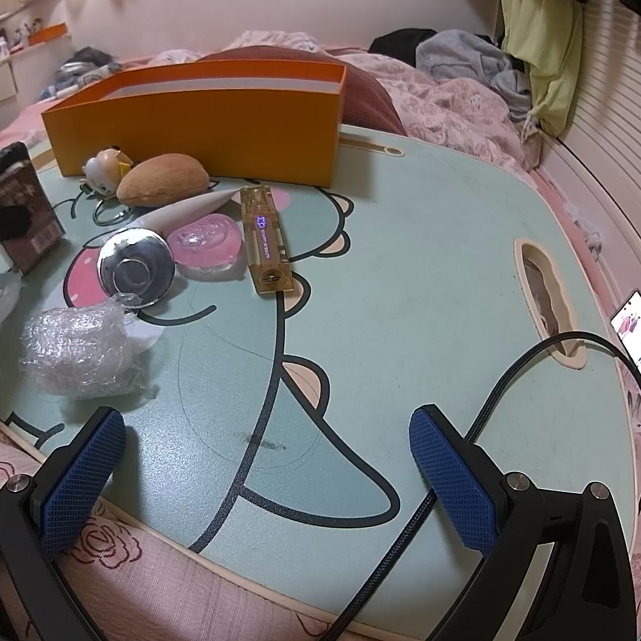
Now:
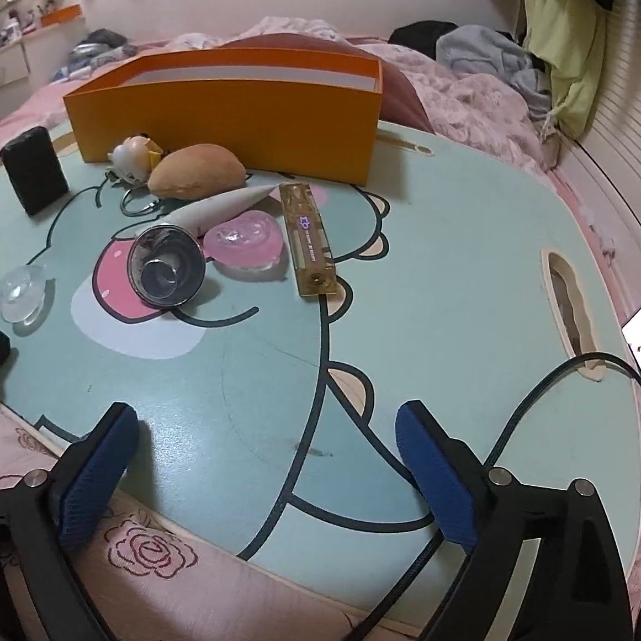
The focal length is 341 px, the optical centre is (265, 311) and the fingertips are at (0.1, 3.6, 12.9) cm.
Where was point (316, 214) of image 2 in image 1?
[274, 214]
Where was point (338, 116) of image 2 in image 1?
[298, 119]
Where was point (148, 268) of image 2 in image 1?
[117, 272]
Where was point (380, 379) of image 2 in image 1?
[337, 373]
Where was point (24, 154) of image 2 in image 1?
[3, 169]
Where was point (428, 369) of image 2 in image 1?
[391, 359]
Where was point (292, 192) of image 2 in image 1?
[253, 195]
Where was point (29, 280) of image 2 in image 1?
[5, 286]
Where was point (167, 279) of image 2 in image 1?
[135, 283]
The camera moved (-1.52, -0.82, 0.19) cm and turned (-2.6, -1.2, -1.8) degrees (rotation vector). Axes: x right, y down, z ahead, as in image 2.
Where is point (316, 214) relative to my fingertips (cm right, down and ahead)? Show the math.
Match in image 1: (274, 214)
Lens distortion: small
Corrected for the turn = (274, 214) rotated by (2.6, 1.2, 1.8) degrees = (285, 197)
Disparity in x = 285 - 316 = -31 px
Pixels from centre = 285 - 265 = 20 px
Depth = (focal length * move right - pixels from centre * move ahead) / disparity = (341 * (-1.52) - 20 * 0.19) / (-31) = (-518.32 - 3.8) / (-31) = -522.12 / (-31) = 16.8 cm
Right of the camera = (x - centre x) * depth / focal length = (316 - 265) * 16.8 / 341 = 2.5 cm
Down from the camera = (y - centre y) * depth / focal length = (214 - 311) * 16.8 / 341 = -4.8 cm
Offset = (right, down, depth) - fingertips = (2.5, -4.8, 16.8) - (0.1, 3.6, 12.9) = (2.4, -8.4, 3.9) cm
If I closed now, would that point be between the fingertips? no
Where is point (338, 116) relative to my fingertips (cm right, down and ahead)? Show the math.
Match in image 1: (298, 119)
Lens distortion: too large to triangulate
Estimated depth ~ 17.1 cm
Right of the camera ~ 4.2 cm
Down from the camera ~ -11.3 cm
Offset = (right, down, depth) - fingertips = (4.2, -11.3, 17.1) - (0.1, 3.6, 12.9) = (4.1, -14.9, 4.2) cm
If I closed now, would that point be between the fingertips? no
